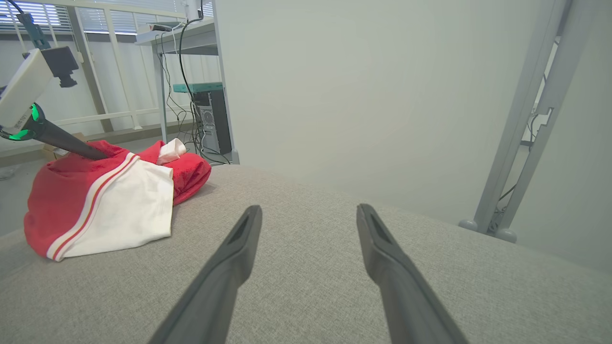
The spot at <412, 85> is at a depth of five hundred fifteen millimetres.
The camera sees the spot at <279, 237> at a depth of two hundred sixty-six millimetres.
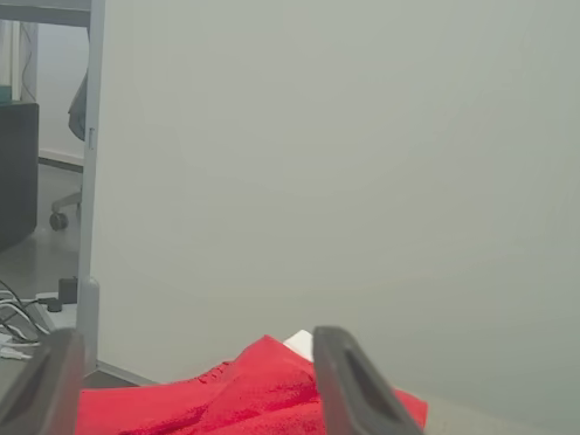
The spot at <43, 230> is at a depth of one thousand eight hundred four millimetres.
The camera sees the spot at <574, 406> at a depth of seven hundred forty-five millimetres.
